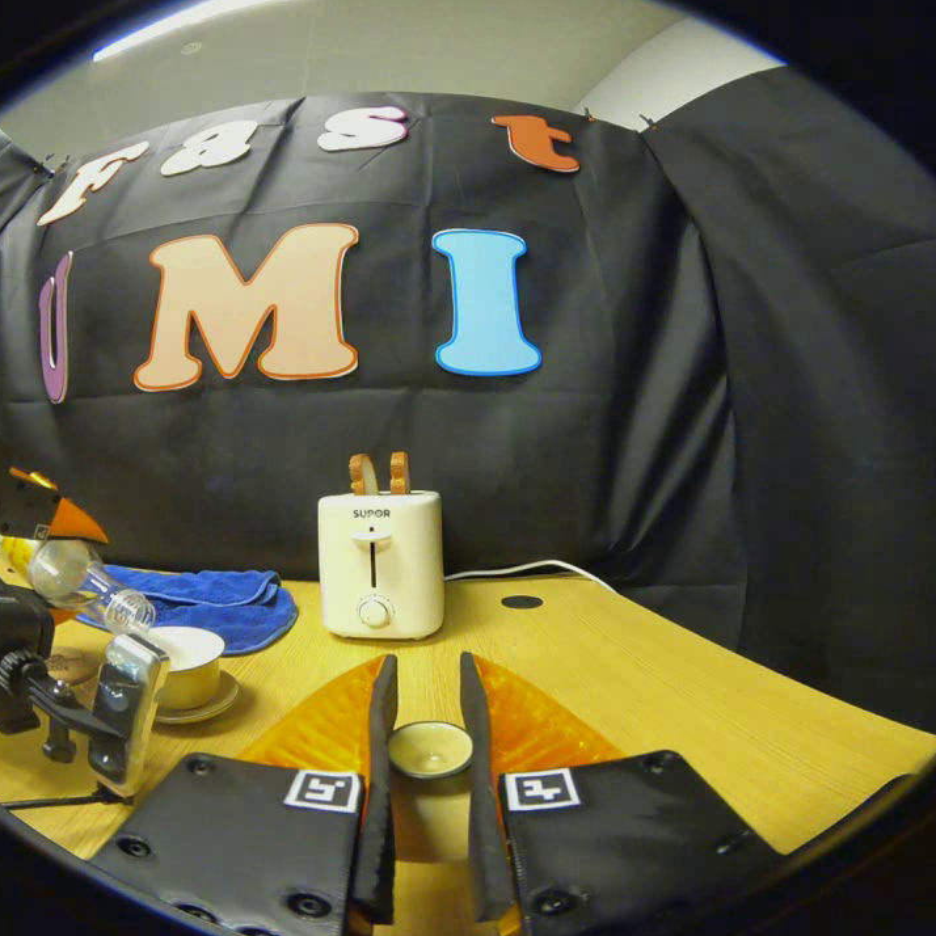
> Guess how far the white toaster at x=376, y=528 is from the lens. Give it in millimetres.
~420 mm
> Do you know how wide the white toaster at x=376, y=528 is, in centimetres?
~13 cm
